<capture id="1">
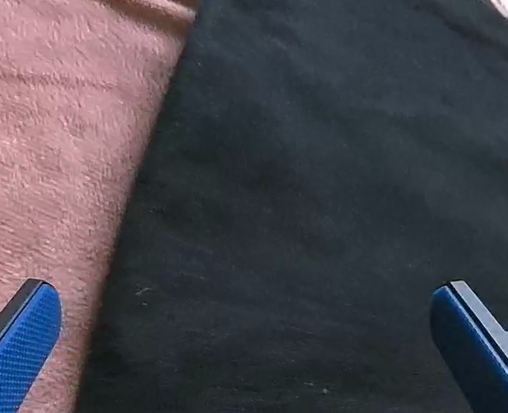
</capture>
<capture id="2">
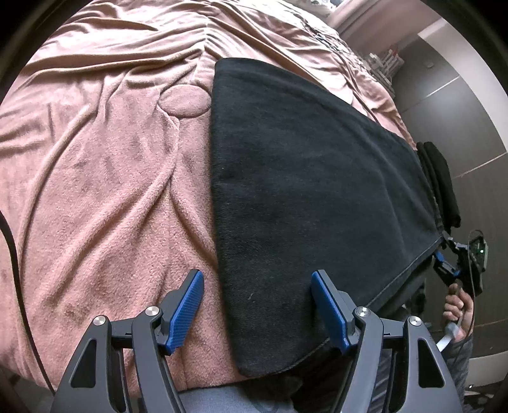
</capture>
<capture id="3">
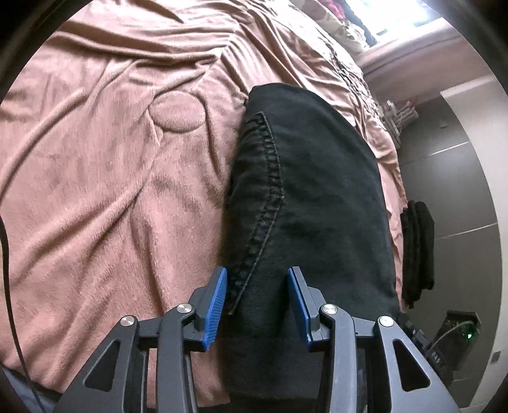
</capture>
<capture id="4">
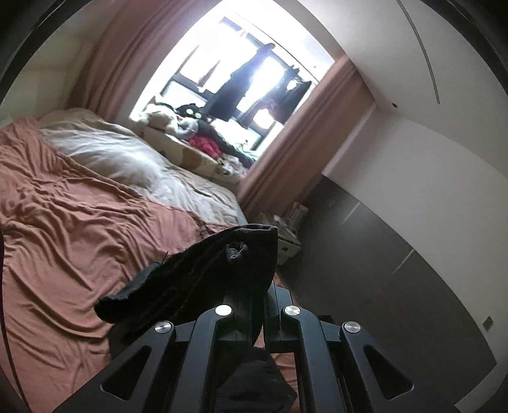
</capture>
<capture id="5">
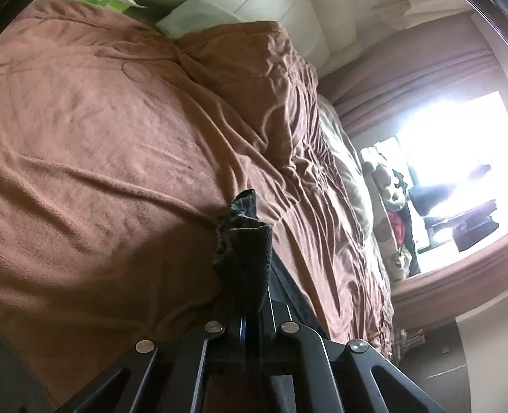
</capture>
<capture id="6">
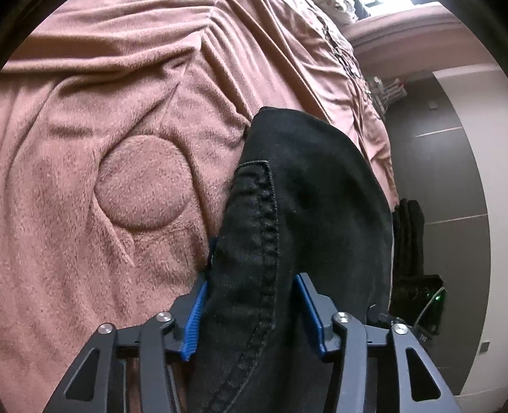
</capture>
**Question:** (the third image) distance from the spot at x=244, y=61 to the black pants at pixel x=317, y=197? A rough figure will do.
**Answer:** 234 millimeters.

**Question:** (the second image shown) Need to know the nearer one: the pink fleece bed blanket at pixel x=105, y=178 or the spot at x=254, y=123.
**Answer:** The pink fleece bed blanket at pixel x=105, y=178.

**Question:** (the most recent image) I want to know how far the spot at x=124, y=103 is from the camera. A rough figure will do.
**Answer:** 84 millimeters.

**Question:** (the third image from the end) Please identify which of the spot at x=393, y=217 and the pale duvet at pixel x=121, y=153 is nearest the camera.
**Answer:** The pale duvet at pixel x=121, y=153.

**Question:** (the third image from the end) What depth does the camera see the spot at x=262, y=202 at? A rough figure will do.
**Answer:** 1865 millimeters.

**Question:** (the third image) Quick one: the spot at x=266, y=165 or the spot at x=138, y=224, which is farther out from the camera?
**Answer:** The spot at x=266, y=165.

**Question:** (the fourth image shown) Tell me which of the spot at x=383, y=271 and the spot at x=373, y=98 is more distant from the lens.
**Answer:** The spot at x=373, y=98.

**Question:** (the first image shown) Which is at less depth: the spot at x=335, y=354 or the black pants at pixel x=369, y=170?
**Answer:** The spot at x=335, y=354.

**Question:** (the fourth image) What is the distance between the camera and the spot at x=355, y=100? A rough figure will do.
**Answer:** 1519 millimeters.

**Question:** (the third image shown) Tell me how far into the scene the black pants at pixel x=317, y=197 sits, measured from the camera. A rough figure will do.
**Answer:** 149 millimeters.

